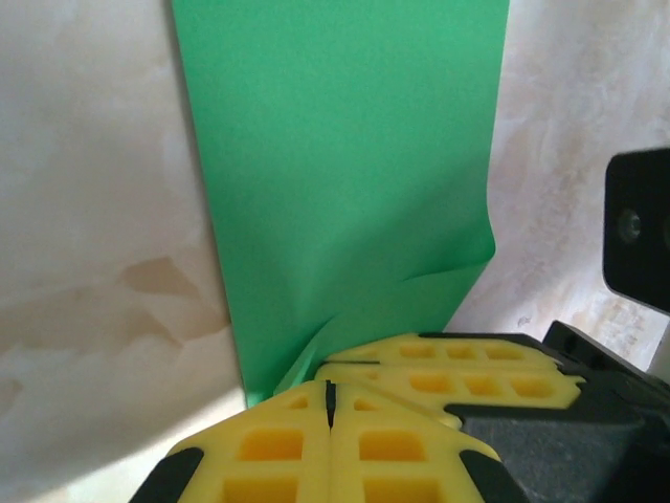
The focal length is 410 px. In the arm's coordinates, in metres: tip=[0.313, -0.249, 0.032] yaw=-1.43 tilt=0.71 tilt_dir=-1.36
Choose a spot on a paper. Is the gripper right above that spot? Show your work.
Paper: pixel (335, 178)
Spot straight below the gripper: (291, 371)
Offset right in the picture ≈ 0.015 m
Offset up in the picture ≈ 0.047 m
Picture right, in the arm's axes = (cos(yaw), sin(yaw)) = (cos(-1.43), sin(-1.43)) = (0.140, -0.990)
Picture up, in the arm's axes = (-sin(yaw), cos(yaw)) = (0.990, 0.140)
Move = offset right · picture right + offset up · picture up = 0.015 · (0.140, -0.990) + 0.047 · (0.990, 0.140) = (0.049, -0.008) m
Target = tip + move = (0.313, -0.249) + (0.049, -0.008) = (0.362, -0.257) m
Length of the move = √(0.049² + (-0.008)²) = 0.050 m
Lined up (within 0.02 m)? 0.050 ≥ 0.02, so no
